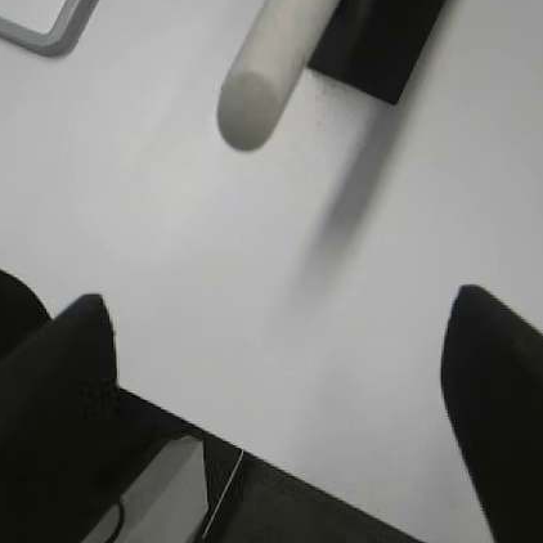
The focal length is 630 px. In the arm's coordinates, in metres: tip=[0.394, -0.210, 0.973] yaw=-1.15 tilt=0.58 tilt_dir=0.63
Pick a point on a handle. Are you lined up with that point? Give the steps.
Handle: pixel (294, 16)
Where the gripper would land: (326, 314)
Offset right in the picture: about -0.001 m
Offset up in the picture: about 0.086 m
Picture right, in the arm's axes = (cos(yaw), sin(yaw)) = (cos(-1.15), sin(-1.15)) = (0.408, -0.913)
Picture up, in the arm's axes = (-sin(yaw), cos(yaw)) = (0.913, 0.408)
Move = offset right * picture right + offset up * picture up = -0.001 * (0.408, -0.913) + 0.086 * (0.913, 0.408) = (0.078, 0.036) m
New position = tip + move = (0.394, -0.210) + (0.078, 0.036) = (0.472, -0.174) m
Length of the move = sqrt(0.078^2 + 0.036^2) = 0.086 m
Lined up (within 0.02 m)? 0.086 >= 0.02, so no
